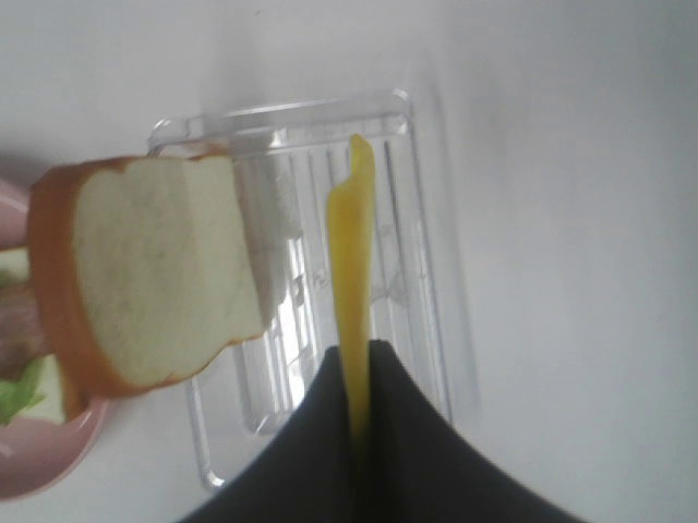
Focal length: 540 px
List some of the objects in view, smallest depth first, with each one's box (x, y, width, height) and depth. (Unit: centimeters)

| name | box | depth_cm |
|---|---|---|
| bread slice | [28, 156, 238, 241] | 21.8 |
| green lettuce | [0, 269, 13, 19] | 31.7 |
| clear plastic tray | [149, 92, 303, 396] | 31.8 |
| bread slice | [0, 247, 87, 178] | 31.9 |
| green lettuce | [0, 358, 44, 68] | 32.4 |
| pink bowl | [0, 180, 108, 320] | 34.5 |

